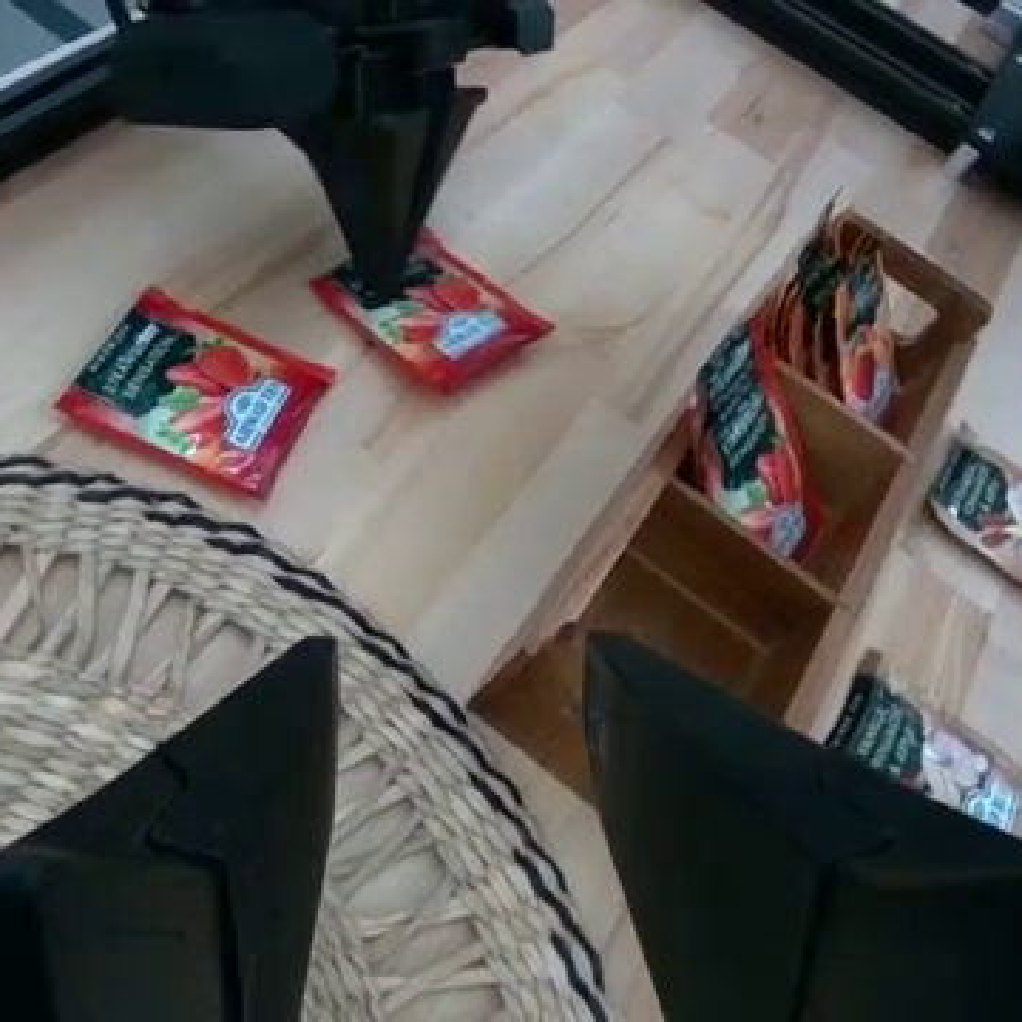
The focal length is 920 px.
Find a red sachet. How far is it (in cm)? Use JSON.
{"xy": [185, 387], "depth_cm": 31.4}
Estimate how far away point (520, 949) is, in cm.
24.7
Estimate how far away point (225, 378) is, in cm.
31.9
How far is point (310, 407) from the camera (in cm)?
32.4
